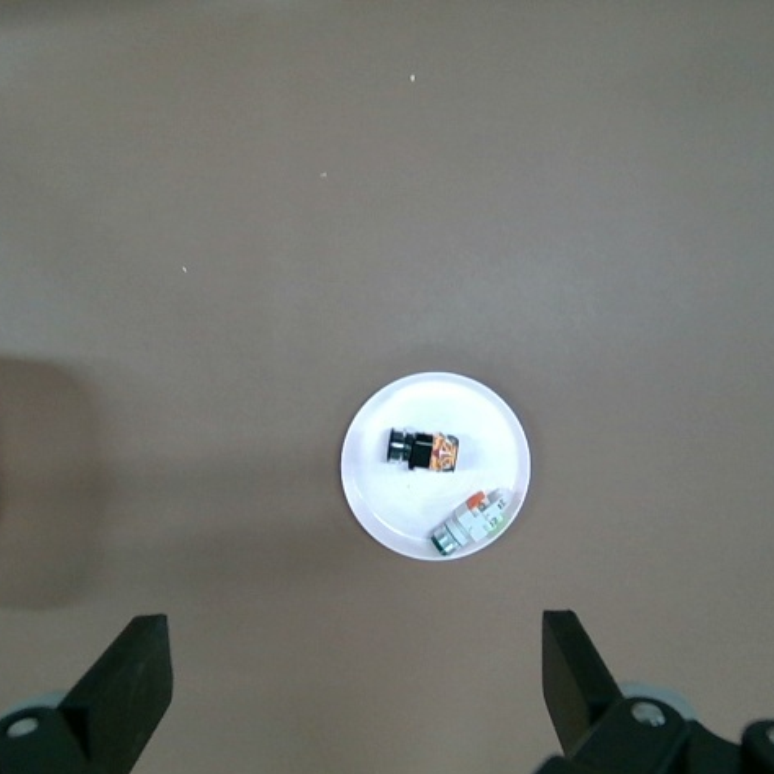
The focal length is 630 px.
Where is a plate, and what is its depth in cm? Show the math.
Location: (399, 505)
Opposite edges: (342, 467), (529, 467)
Size in pixels = 529 − 342 = 187 px
True size ≈ 18.5 cm
Depth = focal length × true size / size in pixels = 630 × 18.5 / 187 = 62.3 cm
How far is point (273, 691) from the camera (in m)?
0.65
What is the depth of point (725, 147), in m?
0.61
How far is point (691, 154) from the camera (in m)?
0.61
